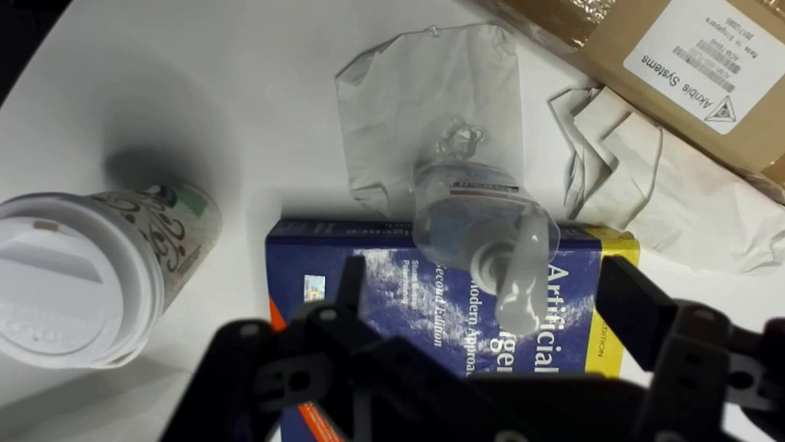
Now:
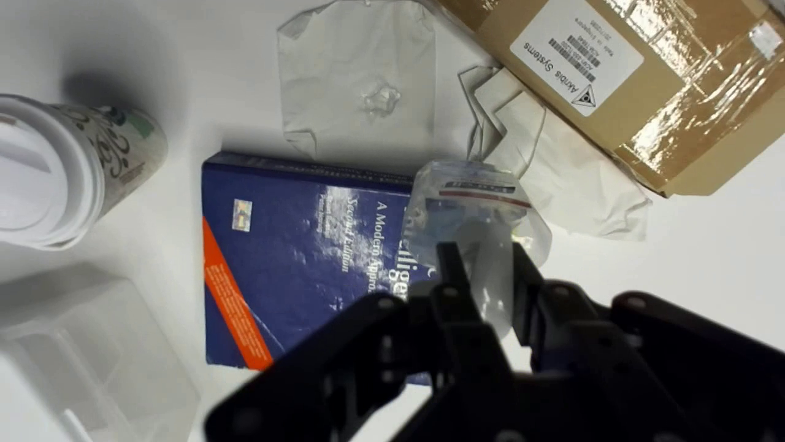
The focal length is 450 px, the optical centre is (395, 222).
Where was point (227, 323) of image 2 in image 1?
[304, 417]
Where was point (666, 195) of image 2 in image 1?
out of view
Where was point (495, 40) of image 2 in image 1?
[603, 57]
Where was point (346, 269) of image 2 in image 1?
[439, 343]
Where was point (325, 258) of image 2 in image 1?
[414, 332]
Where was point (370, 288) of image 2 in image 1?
[469, 363]
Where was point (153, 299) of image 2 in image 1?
hidden
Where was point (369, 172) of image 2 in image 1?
hidden
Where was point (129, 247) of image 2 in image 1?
[186, 334]
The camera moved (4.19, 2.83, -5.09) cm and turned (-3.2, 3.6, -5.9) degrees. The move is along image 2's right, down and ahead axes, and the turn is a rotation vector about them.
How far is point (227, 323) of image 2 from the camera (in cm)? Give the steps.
Match in image 1: (304, 417)
Lens distortion: small
With the camera's turn undone = (304, 417) rotated by (3.2, -3.6, 5.9) degrees = (258, 379)
Parallax in y = 379 − 323 = 56 px
Pixels from centre = 379 − 222 = 157 px
Depth = (focal length × move down − pixels from centre × move ahead) ÷ parallax = (450 × 2.83 − 157 × (-5.09)) ÷ 56 = (1273.5 − (-799.13)) ÷ 56 = 2072.63 ÷ 56 = 37.0 cm
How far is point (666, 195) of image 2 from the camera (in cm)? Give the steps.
Match in image 1: out of view, so can't triangulate
Estimated depth ≈ 34.3 cm
